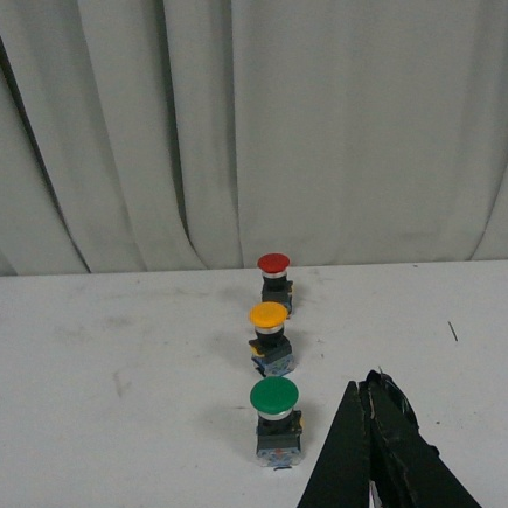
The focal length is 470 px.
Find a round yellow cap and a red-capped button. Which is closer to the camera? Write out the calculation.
Round yellow cap: at (268, 314), depth: about 45.5 cm
Red-capped button: at (273, 263), depth: about 54.7 cm
Compare the depths: 45.5 < 54.7
Answer: round yellow cap
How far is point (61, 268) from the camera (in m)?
0.684
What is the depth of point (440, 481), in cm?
6.9
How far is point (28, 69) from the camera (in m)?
0.501
